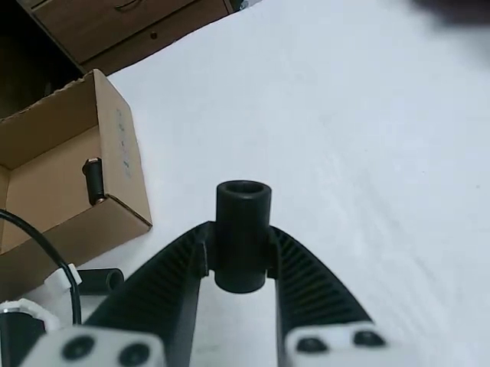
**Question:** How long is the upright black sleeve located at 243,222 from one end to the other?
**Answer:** About 4.3 cm

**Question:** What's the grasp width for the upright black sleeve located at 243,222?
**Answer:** About 2.1 cm

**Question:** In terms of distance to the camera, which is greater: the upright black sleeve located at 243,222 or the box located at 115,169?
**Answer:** The box

